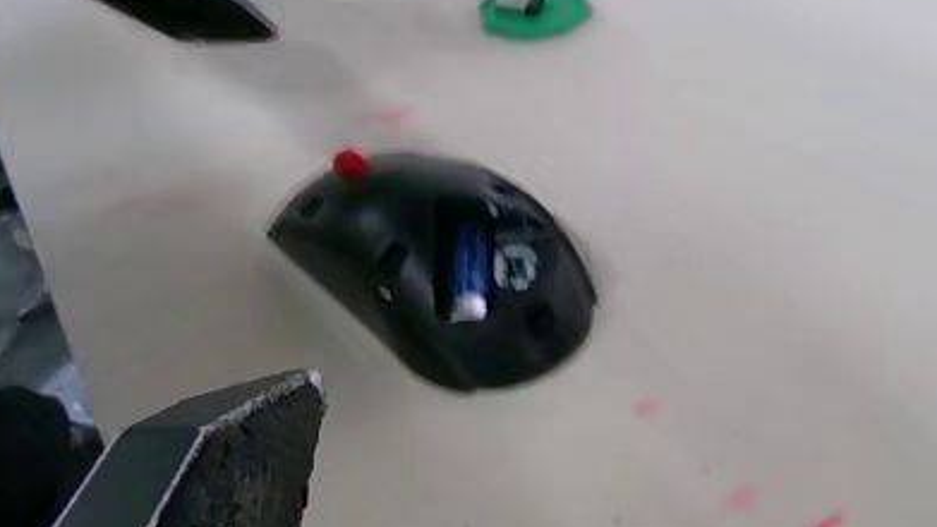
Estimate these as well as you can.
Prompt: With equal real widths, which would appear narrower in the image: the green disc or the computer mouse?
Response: The green disc.

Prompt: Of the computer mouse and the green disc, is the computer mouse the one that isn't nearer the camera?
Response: No.

